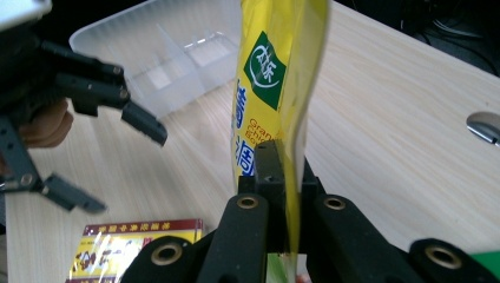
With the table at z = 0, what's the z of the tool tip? 160 mm
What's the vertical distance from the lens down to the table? 255 mm
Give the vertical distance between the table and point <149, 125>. 112 mm
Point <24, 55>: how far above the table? 168 mm
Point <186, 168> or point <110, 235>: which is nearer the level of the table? Point <186, 168>
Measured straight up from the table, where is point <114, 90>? 133 mm
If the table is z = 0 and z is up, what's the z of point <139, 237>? 24 mm
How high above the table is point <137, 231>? 24 mm
